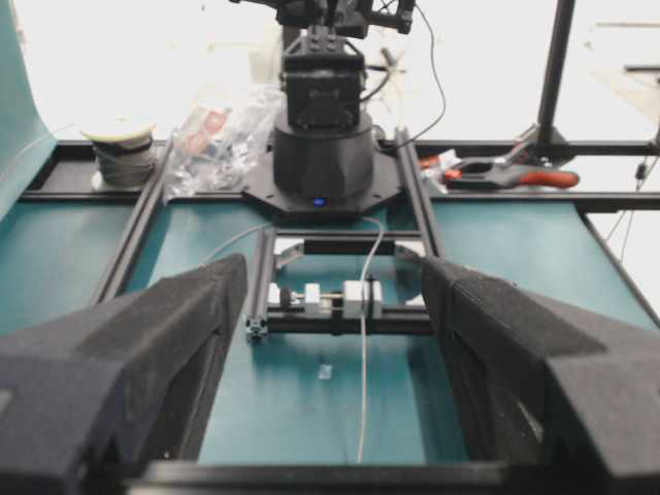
Check which of pixel [503, 135] and pixel [474, 225] is farther from the camera.
a. pixel [503, 135] b. pixel [474, 225]
Answer:
a
Kindly provide the distance between pixel [180, 268] and pixel [436, 202].
a. 33 cm b. 15 cm
Answer:
a
How far does pixel [503, 135] sit from pixel [474, 225]?
a. 32 cm b. 61 cm
Answer:
a
please estimate depth for pixel [505, 441]
a. 26 cm b. 6 cm c. 12 cm
Answer:
c
